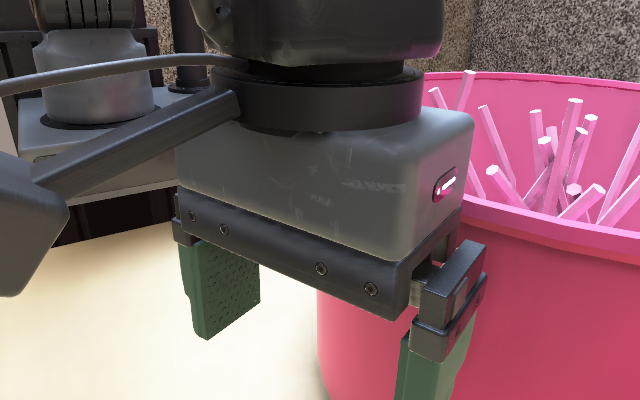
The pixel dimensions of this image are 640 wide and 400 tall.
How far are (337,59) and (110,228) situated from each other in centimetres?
86.8

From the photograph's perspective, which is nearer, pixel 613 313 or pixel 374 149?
pixel 374 149

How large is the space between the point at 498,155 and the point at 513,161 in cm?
8.2

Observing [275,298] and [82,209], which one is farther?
[82,209]

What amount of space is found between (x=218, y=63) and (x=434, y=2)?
6.5 cm

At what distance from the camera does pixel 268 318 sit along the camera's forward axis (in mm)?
462

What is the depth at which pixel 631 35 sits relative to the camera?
52.83 inches

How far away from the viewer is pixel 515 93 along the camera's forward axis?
49.6 cm

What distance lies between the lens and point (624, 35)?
4.455ft

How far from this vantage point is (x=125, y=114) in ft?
1.929

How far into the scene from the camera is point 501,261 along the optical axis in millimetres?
192

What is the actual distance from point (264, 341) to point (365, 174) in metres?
0.351

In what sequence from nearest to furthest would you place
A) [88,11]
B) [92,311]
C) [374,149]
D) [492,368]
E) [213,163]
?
[374,149], [213,163], [492,368], [92,311], [88,11]

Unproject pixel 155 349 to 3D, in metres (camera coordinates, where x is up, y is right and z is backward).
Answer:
(-0.141, -0.155, -0.419)

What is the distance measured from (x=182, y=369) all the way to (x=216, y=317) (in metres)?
0.222

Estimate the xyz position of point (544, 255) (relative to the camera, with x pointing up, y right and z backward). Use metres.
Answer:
(-0.023, 0.091, -0.180)

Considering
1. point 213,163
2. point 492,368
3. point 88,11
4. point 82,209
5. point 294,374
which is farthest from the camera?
point 82,209

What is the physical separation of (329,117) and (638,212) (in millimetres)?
483

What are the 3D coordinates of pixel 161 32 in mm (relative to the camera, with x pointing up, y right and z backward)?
(459, -434, -1220)

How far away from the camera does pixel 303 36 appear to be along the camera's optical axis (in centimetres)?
10.8

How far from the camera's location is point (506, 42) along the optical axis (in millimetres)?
1701

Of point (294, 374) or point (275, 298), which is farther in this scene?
point (275, 298)

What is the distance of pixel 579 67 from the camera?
4.890 ft
